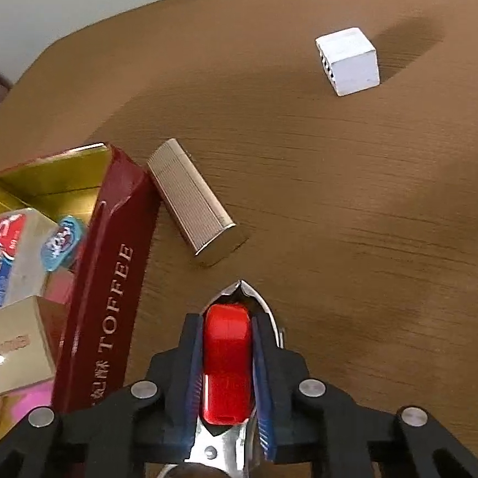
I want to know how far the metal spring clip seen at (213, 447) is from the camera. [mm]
Approx. 124 mm.
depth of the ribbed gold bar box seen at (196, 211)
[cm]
Approx. 18.5 cm.
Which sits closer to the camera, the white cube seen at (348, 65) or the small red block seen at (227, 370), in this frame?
The small red block.
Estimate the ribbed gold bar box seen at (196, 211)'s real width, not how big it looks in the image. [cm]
Approx. 2.8 cm.
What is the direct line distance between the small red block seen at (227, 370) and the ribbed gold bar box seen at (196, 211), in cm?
Approx. 10.0 cm.
